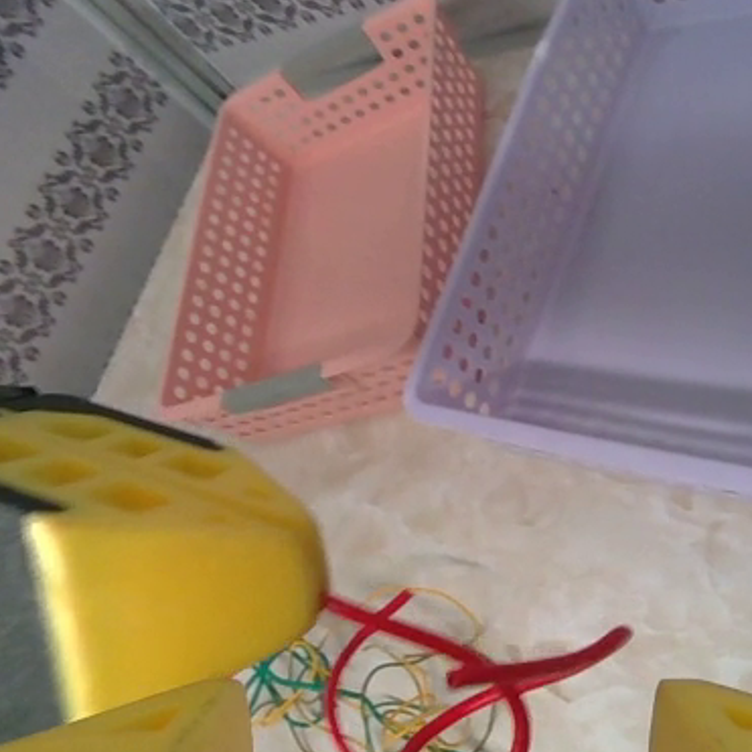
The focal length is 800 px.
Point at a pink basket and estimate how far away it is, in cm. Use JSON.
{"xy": [335, 207], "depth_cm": 64.1}
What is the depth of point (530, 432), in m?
0.36
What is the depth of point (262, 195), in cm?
65.6
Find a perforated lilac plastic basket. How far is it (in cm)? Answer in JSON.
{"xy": [740, 276], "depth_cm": 42.4}
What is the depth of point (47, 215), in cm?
74.9
